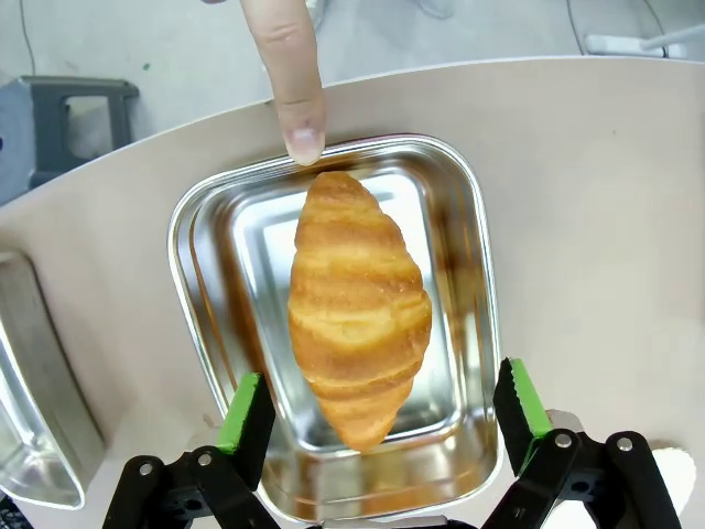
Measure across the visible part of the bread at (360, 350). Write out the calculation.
Real size ≈ 11.6 cm
Opposite edges: (360, 182), (360, 451)
Size in pixels = 451 - 182 = 269 px
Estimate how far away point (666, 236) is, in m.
0.20
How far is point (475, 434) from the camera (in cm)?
21.3
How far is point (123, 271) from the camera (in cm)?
20.0
